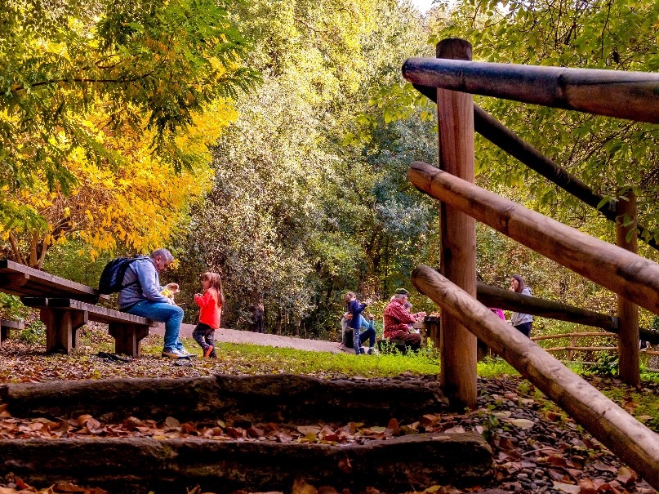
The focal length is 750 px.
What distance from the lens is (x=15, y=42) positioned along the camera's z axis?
8.78 meters

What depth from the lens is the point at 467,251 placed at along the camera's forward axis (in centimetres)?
360

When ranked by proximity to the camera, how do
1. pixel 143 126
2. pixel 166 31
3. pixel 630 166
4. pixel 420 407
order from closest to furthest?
pixel 420 407 → pixel 630 166 → pixel 166 31 → pixel 143 126

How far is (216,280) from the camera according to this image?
1056cm

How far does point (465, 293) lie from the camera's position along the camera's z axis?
3266 mm

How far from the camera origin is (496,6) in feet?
21.5

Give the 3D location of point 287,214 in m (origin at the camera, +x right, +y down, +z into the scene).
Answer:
(-1.29, -1.01, 23.42)

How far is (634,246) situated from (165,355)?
5848 millimetres

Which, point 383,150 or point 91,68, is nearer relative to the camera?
point 91,68

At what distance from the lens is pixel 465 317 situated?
10.2 ft

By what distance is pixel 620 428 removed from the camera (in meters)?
2.09

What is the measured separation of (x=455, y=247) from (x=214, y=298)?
7.12 metres

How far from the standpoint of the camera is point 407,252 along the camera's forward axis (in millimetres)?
26417

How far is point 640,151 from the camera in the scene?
4.41 meters

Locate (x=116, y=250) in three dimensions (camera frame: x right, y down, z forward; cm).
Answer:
(-512, 8, 1875)

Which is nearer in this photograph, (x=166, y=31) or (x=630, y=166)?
(x=630, y=166)

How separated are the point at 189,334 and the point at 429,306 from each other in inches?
408

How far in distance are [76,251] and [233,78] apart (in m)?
17.1

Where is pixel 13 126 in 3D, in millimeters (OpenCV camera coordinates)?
(-3841, -1477, 9617)

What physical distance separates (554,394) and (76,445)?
67.7 inches

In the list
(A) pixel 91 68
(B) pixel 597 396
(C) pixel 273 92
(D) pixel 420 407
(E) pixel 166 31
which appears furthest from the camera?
(C) pixel 273 92

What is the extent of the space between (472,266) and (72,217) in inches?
587
